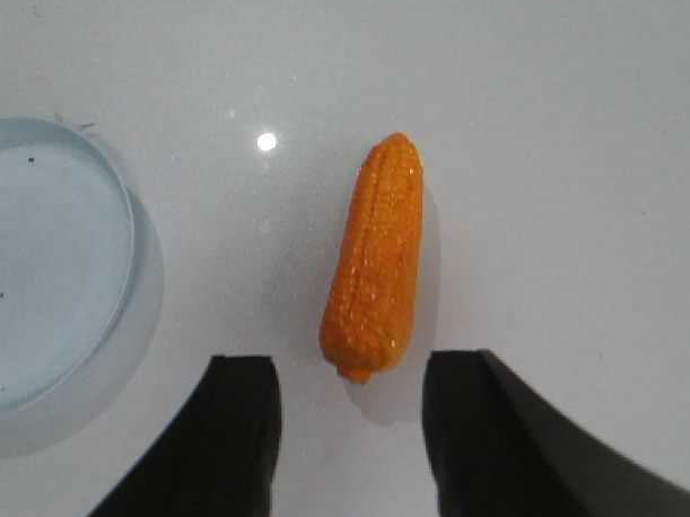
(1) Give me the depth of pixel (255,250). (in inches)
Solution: about 12.8 in
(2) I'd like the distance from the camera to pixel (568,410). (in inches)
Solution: about 11.4 in
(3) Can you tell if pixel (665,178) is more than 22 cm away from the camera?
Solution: yes
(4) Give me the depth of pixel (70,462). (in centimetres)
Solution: about 30.4 cm
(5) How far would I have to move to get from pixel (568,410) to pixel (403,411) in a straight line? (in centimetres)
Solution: about 8.3 cm
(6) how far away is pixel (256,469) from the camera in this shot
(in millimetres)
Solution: about 85 mm
